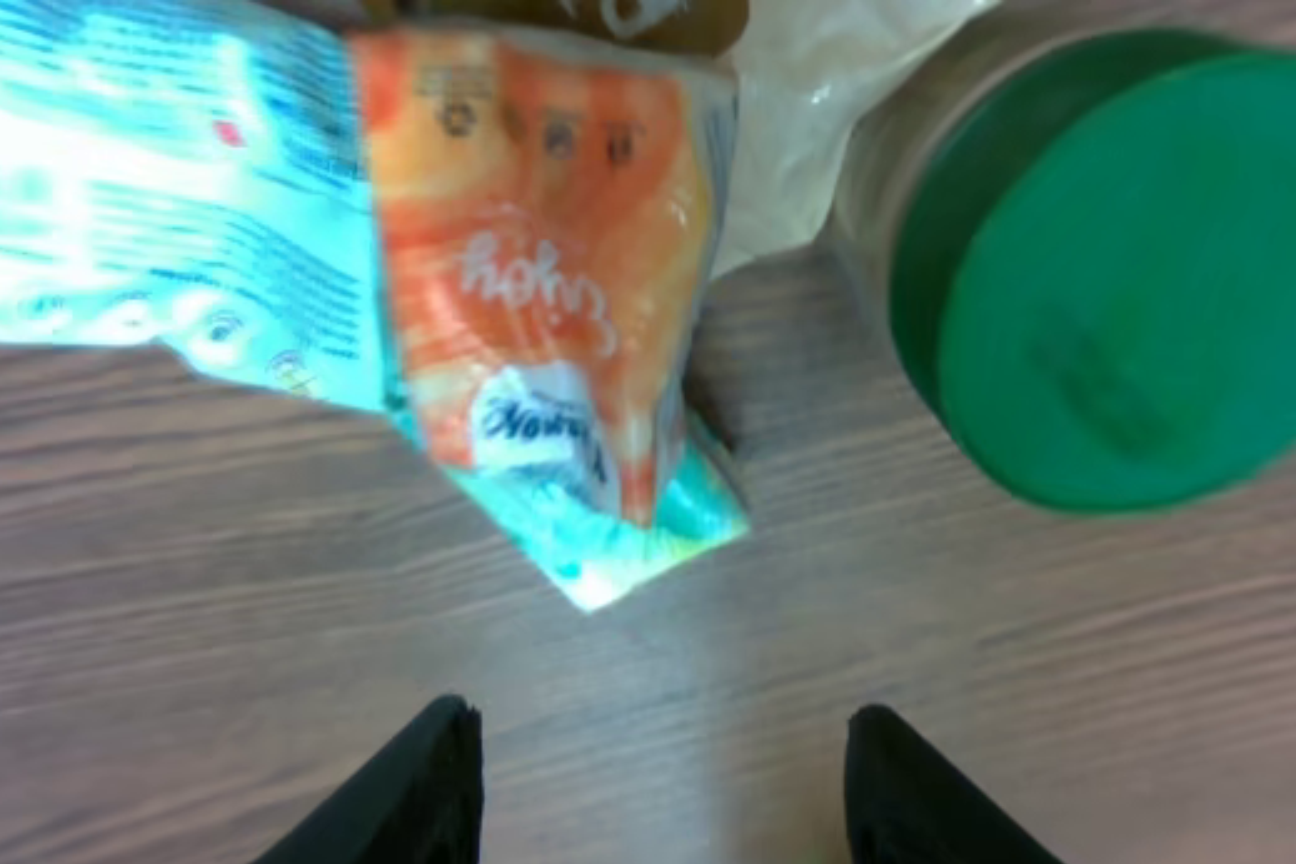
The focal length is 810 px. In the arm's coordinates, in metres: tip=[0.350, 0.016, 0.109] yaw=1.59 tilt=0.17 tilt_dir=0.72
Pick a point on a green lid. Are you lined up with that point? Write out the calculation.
Green lid: at (1144, 263)
Where the gripper would land: (651, 488)
Offset right in the image ≈ 0.063 m
Offset up in the image ≈ 0.045 m
Image right, in the arm's axes = (cos(yaw), sin(yaw)) = (cos(1.59), sin(1.59)) = (-0.019, 1.000)
Image up, in the arm's axes = (-sin(yaw), cos(yaw)) = (-1.000, -0.019)
Move = offset right × image right + offset up × image up = 0.063 × (-0.019, 1.000) + 0.045 × (-1.000, -0.019) = (-0.046, 0.062) m
Goal = tip + move = (0.350, 0.016) + (-0.046, 0.062) = (0.304, 0.078) m
Length of the move = √((-0.046)² + 0.062²) = 0.077 m
Lined up (within 0.02 m)? 0.077 ≥ 0.02, so no
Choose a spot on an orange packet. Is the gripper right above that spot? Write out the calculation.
Orange packet: at (548, 275)
Where the gripper would land: (651, 488)
Offset right in the image ≈ -0.014 m
Offset up in the image ≈ 0.037 m
Image right, in the arm's axes = (cos(yaw), sin(yaw)) = (cos(1.59), sin(1.59)) = (-0.019, 1.000)
Image up, in the arm's axes = (-sin(yaw), cos(yaw)) = (-1.000, -0.019)
Move = offset right × image right + offset up × image up = -0.014 × (-0.019, 1.000) + 0.037 × (-1.000, -0.019) = (-0.037, -0.015) m
Goal = tip + move = (0.350, 0.016) + (-0.037, -0.015) = (0.313, 0.001) m
Length of the move = √((-0.037)² + (-0.015)²) = 0.040 m
Lined up (within 0.02 m)? 0.040 ≥ 0.02, so no
